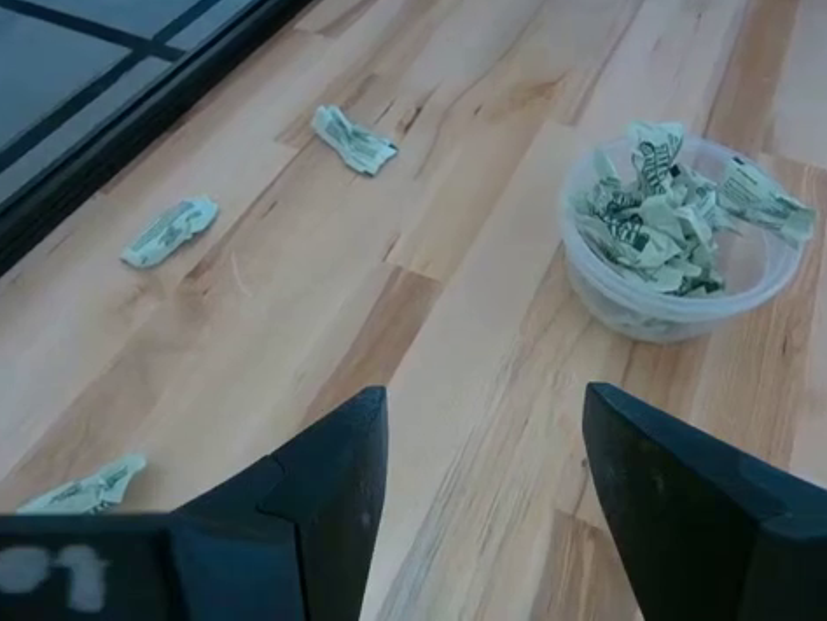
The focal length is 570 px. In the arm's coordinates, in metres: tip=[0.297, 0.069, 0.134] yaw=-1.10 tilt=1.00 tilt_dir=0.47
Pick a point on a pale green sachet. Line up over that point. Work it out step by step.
Pale green sachet: pixel (88, 495)
Going straight down, the gripper lands at: (465, 579)
Gap right in the picture: about -0.155 m
Gap up in the picture: about 0.029 m
Picture right, in the arm's axes = (cos(yaw), sin(yaw)) = (cos(-1.10), sin(-1.10)) = (0.454, -0.891)
Picture up, in the arm's axes = (-sin(yaw), cos(yaw)) = (0.891, 0.454)
Move = gap right * picture right + gap up * picture up = -0.155 * (0.454, -0.891) + 0.029 * (0.891, 0.454) = (-0.045, 0.151) m
New position = tip + move = (0.297, 0.069) + (-0.045, 0.151) = (0.252, 0.220) m
Distance to move = sqrt((-0.045)^2 + 0.151^2) = 0.158 m
Already lined up (within 0.02 m)? 0.158 >= 0.02, so no
